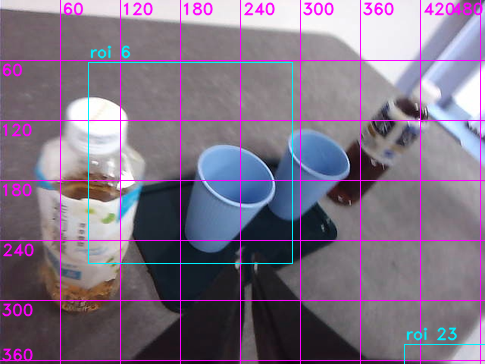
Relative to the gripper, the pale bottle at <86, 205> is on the left.
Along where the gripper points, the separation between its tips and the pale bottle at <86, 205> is 8.4 centimeters.
